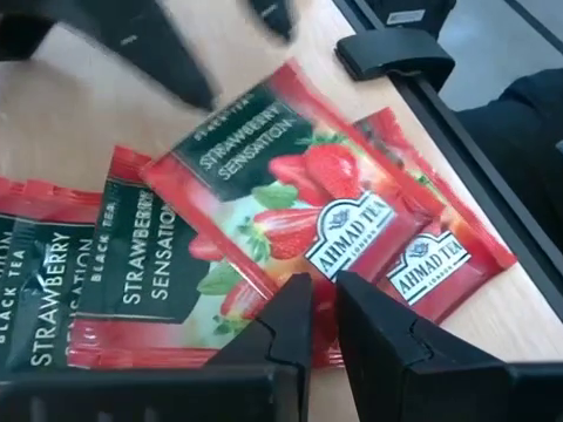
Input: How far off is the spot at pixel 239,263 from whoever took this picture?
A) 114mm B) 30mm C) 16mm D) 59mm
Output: A
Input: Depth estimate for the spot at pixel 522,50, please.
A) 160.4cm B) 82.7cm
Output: A
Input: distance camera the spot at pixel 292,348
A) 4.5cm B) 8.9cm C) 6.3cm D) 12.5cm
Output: C
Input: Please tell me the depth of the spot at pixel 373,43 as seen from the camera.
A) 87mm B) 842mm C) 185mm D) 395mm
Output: C
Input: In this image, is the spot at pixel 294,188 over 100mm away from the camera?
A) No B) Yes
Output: B
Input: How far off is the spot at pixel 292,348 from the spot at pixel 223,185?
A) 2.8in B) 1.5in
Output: A
